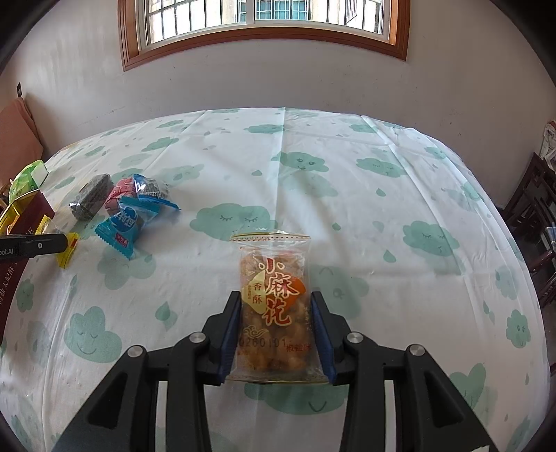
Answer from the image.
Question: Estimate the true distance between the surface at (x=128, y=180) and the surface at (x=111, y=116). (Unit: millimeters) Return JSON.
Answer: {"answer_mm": 1452}

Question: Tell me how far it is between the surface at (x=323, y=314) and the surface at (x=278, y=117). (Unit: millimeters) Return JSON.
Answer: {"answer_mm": 371}

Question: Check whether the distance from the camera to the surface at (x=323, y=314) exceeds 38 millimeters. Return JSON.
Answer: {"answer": true}

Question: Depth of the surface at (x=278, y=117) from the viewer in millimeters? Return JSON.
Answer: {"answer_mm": 354}

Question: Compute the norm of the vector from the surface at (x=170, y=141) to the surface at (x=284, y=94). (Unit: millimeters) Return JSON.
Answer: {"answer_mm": 832}

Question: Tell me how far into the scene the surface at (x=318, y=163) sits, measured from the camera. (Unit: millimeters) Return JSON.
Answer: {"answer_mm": 237}

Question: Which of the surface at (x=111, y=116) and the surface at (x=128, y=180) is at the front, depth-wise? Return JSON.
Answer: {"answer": "surface at (x=128, y=180)"}

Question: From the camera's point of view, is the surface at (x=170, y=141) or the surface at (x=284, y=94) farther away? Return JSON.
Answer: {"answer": "surface at (x=284, y=94)"}

